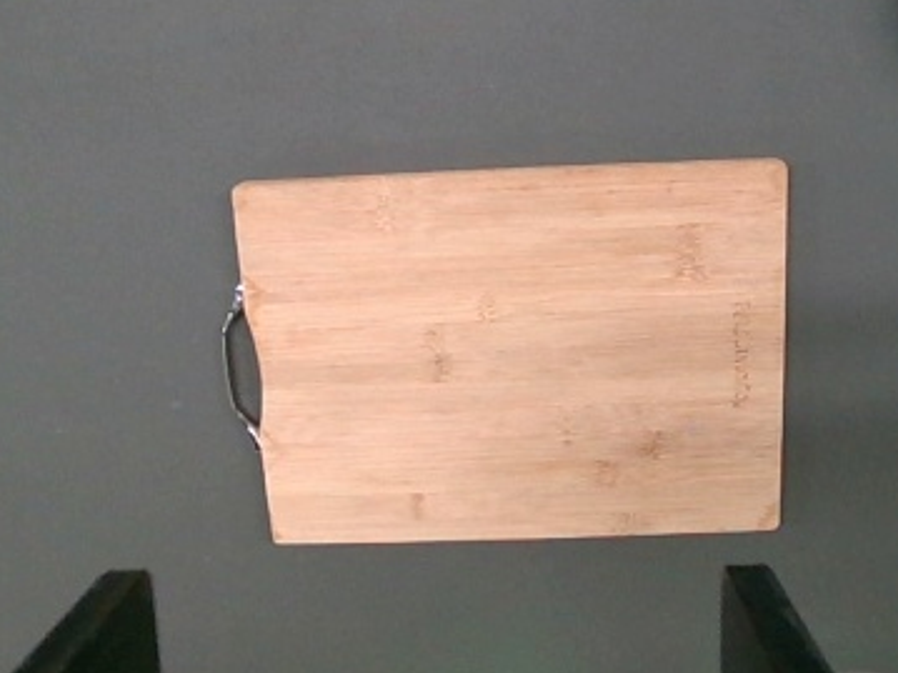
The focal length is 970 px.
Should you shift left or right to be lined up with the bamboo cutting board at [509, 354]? Relative to my fingers, the bamboo cutting board is on my right.
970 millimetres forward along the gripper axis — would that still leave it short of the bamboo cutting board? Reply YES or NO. NO
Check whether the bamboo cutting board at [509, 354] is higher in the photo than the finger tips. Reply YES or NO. YES.
